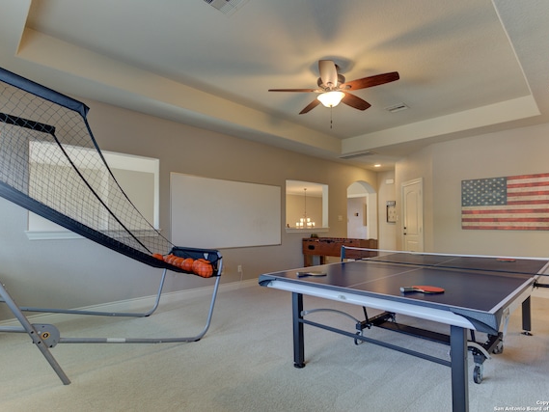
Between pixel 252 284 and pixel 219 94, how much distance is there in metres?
3.02

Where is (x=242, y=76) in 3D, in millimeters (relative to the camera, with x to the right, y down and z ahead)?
(-371, -1496, 3510)

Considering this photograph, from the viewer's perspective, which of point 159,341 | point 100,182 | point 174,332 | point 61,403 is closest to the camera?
point 61,403

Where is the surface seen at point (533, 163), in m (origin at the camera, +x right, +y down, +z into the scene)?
(3.82, -0.63, 4.58)

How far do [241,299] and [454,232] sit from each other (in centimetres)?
381

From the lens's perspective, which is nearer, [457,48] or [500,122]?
[457,48]

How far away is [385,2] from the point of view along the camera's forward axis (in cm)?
237

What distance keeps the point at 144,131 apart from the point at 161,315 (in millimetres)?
2327

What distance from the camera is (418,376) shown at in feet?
7.00

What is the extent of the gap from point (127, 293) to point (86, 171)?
6.03 ft

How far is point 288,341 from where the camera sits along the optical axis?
107 inches

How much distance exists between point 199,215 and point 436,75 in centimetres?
356

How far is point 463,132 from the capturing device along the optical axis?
4.82 m

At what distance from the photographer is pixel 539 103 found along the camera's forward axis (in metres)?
3.77

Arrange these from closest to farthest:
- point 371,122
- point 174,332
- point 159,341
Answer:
point 159,341 < point 174,332 < point 371,122

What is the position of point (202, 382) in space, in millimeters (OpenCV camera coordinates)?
(-488, 1188, 2035)

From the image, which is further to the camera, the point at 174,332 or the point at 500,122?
the point at 500,122

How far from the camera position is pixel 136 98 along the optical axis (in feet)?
11.3

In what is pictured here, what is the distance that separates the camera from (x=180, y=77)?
353 centimetres

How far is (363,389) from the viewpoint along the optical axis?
1.97 metres

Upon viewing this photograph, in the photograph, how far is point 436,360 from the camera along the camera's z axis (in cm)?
160

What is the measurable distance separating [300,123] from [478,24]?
2833 millimetres

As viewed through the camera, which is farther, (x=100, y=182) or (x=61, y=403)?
(x=100, y=182)
